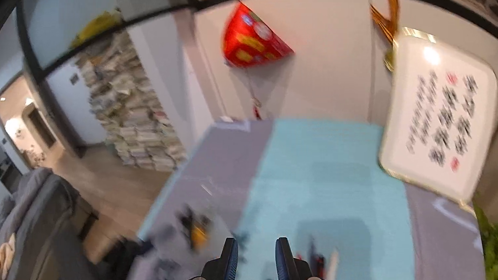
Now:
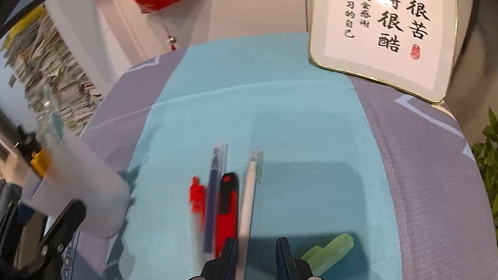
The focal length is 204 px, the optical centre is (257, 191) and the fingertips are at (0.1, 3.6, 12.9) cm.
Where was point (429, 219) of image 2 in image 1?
out of view
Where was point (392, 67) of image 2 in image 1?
[436, 176]
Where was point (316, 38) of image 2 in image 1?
[386, 146]
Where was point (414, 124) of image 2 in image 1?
[442, 224]
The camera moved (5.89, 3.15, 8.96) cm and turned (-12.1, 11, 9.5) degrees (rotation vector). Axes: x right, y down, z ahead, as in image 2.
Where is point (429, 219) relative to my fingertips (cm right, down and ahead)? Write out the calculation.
In image 1: out of view, so can't triangulate
Estimated depth: about 12.1 cm
Right of the camera: about 14.0 cm
Down from the camera: about 2.3 cm
From the fingertips = (right, down, depth) - fingertips = (14.0, 2.3, 12.1) - (0.1, 3.6, 12.9) = (13.9, -1.3, -0.8) cm
Between the fingers? no
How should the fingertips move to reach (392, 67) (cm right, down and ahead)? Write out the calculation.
In image 1: (436, 176)
Lens distortion: too large to triangulate
Estimated depth: about 17.0 cm
Right of the camera: about 16.2 cm
Down from the camera: about -14.8 cm
From the fingertips = (right, down, depth) - fingertips = (16.2, -14.8, 17.0) - (0.1, 3.6, 12.9) = (16.1, -18.4, 4.1) cm
Between the fingers? no
